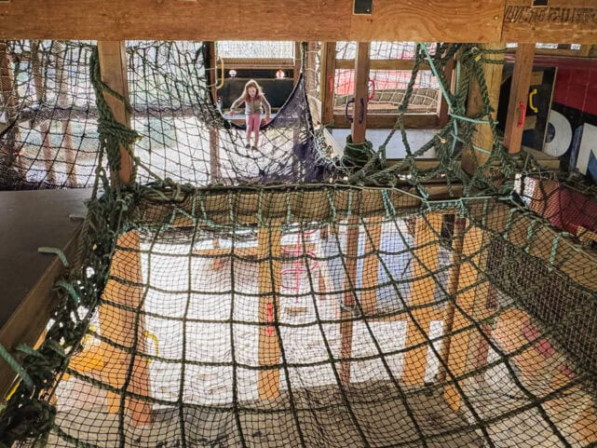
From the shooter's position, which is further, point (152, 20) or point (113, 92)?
point (113, 92)

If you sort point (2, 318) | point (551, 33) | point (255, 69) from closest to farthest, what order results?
point (2, 318)
point (551, 33)
point (255, 69)

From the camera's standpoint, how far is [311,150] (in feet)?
15.0

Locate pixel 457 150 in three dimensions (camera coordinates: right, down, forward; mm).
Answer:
(1035, -483, 3199)

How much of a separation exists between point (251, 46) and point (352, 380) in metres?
7.40

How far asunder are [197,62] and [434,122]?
3948 mm

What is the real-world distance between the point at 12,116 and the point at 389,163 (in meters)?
3.46

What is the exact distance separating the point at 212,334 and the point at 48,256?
4.89m

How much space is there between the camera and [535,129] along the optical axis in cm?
574

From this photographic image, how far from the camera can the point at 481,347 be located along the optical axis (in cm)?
417

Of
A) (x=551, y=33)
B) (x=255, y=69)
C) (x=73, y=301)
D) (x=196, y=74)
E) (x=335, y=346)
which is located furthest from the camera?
(x=255, y=69)

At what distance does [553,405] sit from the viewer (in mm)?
3643

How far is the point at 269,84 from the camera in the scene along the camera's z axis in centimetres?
992

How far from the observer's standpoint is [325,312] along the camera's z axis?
684 cm

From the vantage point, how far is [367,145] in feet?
12.7

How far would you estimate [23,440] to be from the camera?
3.93ft

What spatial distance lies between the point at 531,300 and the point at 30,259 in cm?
248

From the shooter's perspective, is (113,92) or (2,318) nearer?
(2,318)

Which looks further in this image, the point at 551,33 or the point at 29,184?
the point at 29,184

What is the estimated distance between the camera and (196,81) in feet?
15.6

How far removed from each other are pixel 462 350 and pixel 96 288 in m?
3.67

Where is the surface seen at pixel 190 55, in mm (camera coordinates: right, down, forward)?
(-1038, -1628, 4650)

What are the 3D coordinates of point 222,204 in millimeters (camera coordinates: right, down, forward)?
(-407, -108, 2615)
